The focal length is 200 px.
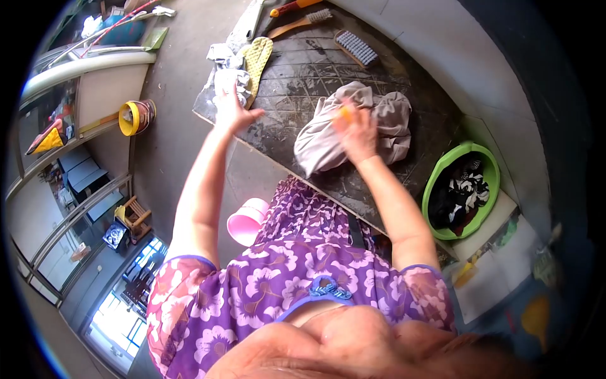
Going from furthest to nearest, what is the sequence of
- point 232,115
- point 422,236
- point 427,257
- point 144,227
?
1. point 144,227
2. point 232,115
3. point 422,236
4. point 427,257

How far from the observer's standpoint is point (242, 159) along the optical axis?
1406mm

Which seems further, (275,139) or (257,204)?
(257,204)

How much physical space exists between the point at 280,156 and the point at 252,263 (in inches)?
14.09

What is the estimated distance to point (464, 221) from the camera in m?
0.61

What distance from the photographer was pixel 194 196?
318 millimetres

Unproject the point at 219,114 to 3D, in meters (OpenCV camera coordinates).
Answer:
(-0.187, -0.174, 0.375)

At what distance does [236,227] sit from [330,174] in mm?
993

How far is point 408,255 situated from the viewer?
0.950 ft

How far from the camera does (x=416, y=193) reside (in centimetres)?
55.2

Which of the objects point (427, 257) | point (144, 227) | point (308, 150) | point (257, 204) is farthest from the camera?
point (144, 227)

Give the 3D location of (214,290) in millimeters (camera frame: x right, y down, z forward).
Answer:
(-104, 112, 188)

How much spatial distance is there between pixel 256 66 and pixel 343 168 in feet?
1.25

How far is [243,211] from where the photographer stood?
131.6cm

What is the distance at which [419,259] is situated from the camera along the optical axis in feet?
0.89

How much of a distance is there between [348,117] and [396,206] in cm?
22.4

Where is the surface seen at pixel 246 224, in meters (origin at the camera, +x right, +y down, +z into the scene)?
(-0.403, 0.218, 1.307)

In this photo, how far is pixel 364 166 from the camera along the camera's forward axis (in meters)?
0.43

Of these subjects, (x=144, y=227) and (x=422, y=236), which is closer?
(x=422, y=236)

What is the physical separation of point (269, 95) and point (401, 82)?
1.245ft

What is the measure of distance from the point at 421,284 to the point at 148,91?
222.0 centimetres

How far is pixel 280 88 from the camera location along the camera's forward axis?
18.41 inches
